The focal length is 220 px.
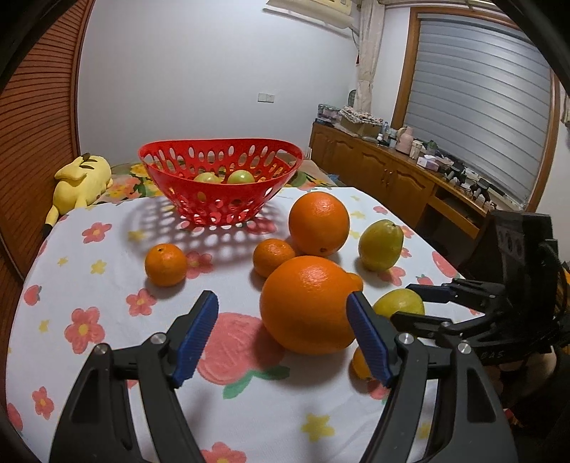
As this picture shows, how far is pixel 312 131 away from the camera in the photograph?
2.237m

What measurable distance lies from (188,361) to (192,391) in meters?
0.095

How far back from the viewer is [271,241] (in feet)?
0.764

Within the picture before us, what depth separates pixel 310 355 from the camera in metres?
0.172

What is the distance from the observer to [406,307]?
0.163 m

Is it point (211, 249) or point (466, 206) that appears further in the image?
point (466, 206)

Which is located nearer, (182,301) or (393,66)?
(182,301)

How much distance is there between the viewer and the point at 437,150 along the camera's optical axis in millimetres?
1359

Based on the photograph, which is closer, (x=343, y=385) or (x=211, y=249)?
(x=343, y=385)

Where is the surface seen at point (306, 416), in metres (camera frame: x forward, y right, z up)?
(0.125, 0.018, -0.138)

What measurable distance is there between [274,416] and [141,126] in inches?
86.60

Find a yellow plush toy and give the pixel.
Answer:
(80, 182)

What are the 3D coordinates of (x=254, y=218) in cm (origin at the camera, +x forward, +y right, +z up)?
(33.5, -4.4, 2.7)

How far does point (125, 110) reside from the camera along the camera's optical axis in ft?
4.360

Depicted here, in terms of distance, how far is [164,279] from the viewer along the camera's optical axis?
0.187 meters

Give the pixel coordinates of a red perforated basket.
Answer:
(221, 182)

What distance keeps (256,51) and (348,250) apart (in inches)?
84.12

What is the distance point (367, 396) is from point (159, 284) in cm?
22.1

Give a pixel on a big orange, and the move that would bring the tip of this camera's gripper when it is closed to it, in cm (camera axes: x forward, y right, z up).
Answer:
[306,303], offset (0.7, 1.6, -0.9)

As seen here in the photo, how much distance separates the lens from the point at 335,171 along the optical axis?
2.010 meters
